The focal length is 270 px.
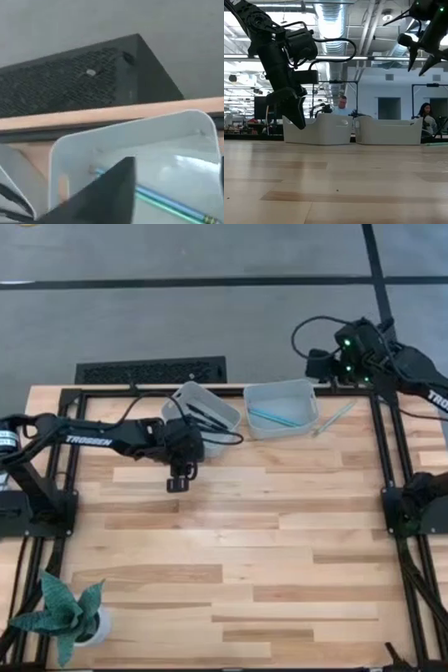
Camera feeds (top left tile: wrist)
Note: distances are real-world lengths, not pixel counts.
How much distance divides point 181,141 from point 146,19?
1.24 metres

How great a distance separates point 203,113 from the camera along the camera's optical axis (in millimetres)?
257

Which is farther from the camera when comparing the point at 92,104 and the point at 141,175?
the point at 92,104

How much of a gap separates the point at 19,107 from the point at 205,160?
699mm

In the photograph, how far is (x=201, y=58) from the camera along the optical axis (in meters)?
1.22

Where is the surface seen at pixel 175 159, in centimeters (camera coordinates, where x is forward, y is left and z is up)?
(33.7, -8.2, -6.1)

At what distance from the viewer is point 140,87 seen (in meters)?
0.72

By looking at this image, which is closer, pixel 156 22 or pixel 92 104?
pixel 92 104

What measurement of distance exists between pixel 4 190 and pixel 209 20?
118.3cm

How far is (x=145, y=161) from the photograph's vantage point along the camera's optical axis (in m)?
0.35

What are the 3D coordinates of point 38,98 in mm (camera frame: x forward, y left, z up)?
(857, 216, 42)

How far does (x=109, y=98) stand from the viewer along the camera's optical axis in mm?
721

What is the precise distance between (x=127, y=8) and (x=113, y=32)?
15.6 centimetres

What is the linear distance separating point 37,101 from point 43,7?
1.28m

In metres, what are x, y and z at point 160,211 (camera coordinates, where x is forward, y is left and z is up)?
(0.326, -0.060, -0.123)

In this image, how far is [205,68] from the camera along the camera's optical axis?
119.7cm

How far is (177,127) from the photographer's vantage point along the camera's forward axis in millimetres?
312

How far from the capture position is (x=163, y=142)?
0.35 m

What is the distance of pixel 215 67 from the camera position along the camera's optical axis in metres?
1.18

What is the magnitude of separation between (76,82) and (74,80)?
0.01m

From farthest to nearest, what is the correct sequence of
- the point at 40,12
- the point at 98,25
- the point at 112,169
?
the point at 40,12, the point at 98,25, the point at 112,169

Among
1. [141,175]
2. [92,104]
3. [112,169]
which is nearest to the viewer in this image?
[112,169]

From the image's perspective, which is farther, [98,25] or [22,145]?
[98,25]
